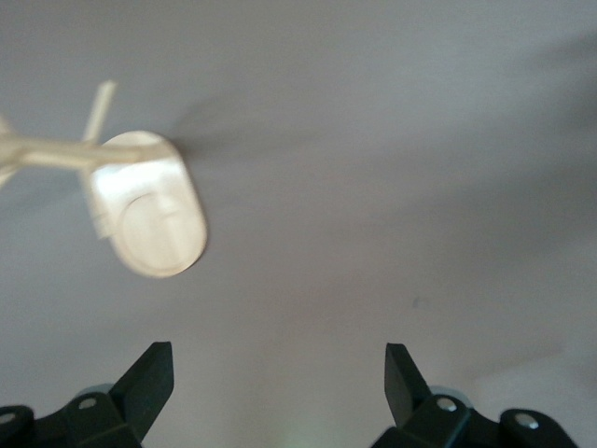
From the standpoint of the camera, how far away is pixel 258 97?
525mm

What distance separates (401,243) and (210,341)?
0.35m

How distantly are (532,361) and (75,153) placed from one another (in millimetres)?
756

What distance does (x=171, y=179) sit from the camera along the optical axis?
529 millimetres

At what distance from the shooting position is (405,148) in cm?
55.1

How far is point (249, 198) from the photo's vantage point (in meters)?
0.55

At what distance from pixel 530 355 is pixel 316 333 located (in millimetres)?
382

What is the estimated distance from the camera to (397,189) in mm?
562

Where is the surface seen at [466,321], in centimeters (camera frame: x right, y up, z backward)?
(28.1, -15.9, -61.1)

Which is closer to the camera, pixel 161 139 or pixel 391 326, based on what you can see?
pixel 161 139

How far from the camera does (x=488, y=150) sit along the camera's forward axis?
559 mm

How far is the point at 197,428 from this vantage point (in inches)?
24.43

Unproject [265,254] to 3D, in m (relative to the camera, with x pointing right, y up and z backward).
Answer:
(-0.057, -0.041, -0.569)

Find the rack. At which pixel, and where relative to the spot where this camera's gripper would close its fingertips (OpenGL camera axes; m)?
(148, 215), offset (-0.217, 0.081, -0.372)

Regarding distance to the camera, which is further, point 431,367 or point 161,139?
point 431,367

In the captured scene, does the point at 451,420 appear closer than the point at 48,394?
Yes

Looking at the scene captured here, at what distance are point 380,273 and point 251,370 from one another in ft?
0.88

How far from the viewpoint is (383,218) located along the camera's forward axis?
22.43 inches
